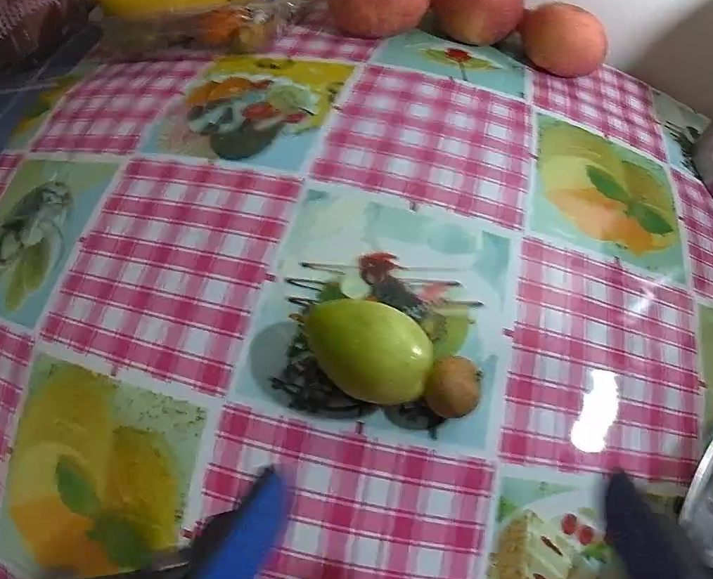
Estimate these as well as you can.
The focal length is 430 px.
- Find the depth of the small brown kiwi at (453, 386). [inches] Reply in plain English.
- The range from the camera to the small brown kiwi at (453, 386) is 6.5 in.
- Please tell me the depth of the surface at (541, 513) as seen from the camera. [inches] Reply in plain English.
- From the lens, the surface at (541, 513) is about 6.3 in away.
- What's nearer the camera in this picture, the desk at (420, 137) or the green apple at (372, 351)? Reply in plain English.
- The nearer to the camera, of the desk at (420, 137) and the green apple at (372, 351), is the green apple.
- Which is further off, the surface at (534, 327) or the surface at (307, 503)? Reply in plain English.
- Of the two, the surface at (534, 327) and the surface at (307, 503), the farther is the surface at (534, 327).
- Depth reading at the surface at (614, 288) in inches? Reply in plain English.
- Measured from the camera, the surface at (614, 288) is 8.4 in away.
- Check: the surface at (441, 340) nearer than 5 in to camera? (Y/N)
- N
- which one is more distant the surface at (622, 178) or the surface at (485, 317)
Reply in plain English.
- Between the surface at (622, 178) and the surface at (485, 317), the one lying at greater depth is the surface at (622, 178).
